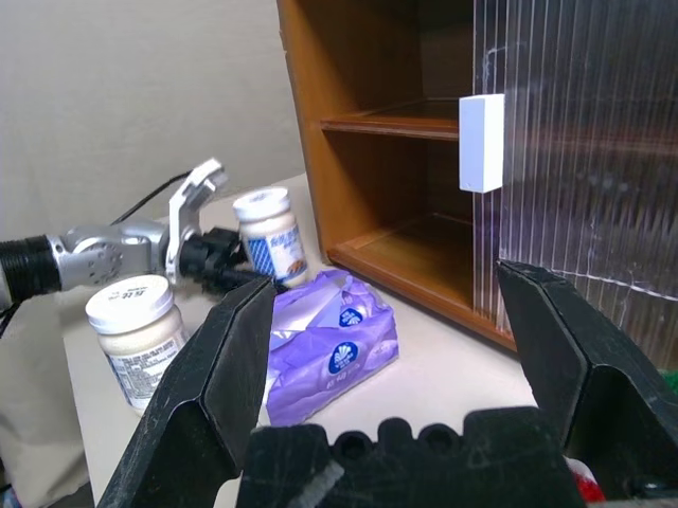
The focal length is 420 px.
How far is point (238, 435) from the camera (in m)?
0.076
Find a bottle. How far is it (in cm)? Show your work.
Position in the image: (269, 230)
Endpoints: (258, 191), (284, 283)
Size in pixels = √((284 − 258)² + (283 − 191)²) = 96 px
Real size ≈ 9.9 cm
Depth = focal length × real size ÷ size in pixels = 420 × 9.9 ÷ 96 = 43.3 cm
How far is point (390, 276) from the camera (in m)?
0.397
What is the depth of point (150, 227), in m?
0.416
